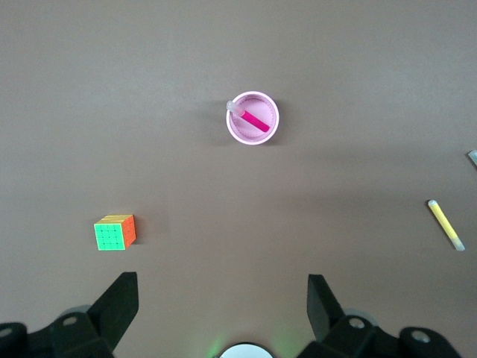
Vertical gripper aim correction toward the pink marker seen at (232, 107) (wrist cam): up
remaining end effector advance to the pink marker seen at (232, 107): 33.1 cm
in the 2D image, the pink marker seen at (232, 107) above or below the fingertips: above
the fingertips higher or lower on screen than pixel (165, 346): higher
